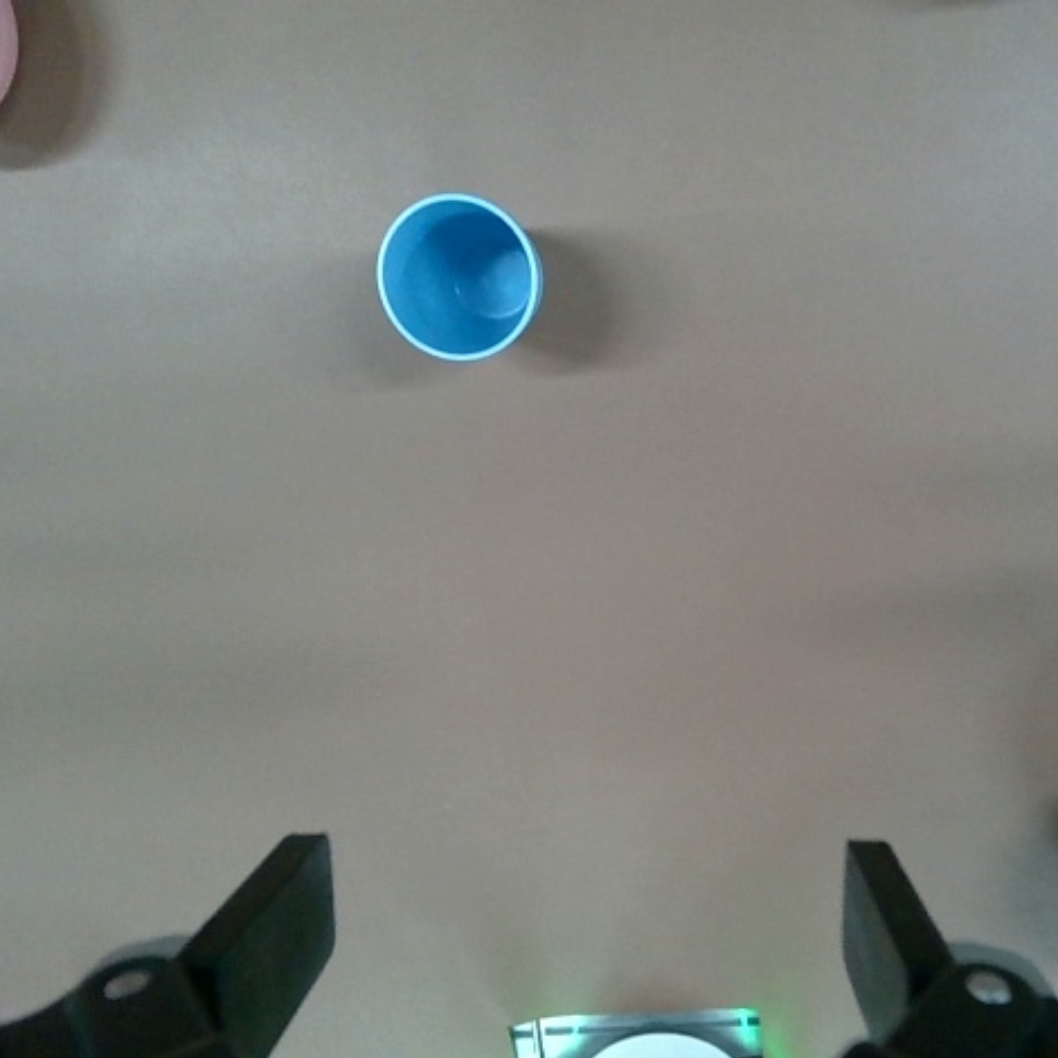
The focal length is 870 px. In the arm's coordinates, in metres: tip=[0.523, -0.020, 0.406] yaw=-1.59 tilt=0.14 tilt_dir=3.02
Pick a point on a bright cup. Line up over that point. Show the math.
Bright cup: pixel (460, 271)
Going straight down, the gripper lands at: (639, 473)
Offset right in the picture ≈ -0.105 m
Offset up in the picture ≈ 0.126 m
Picture right, in the arm's axes = (cos(yaw), sin(yaw)) = (cos(-1.59), sin(-1.59)) = (-0.019, -1.000)
Picture up, in the arm's axes = (-sin(yaw), cos(yaw)) = (1.000, -0.019)
Move = offset right * picture right + offset up * picture up = -0.105 * (-0.019, -1.000) + 0.126 * (1.000, -0.019) = (0.128, 0.103) m
Goal = tip + move = (0.523, -0.020) + (0.128, 0.103) = (0.651, 0.083) m
Length of the move = sqrt(0.128^2 + 0.103^2) = 0.164 m
Lined up already (within 0.02 m)? 0.164 >= 0.02, so no
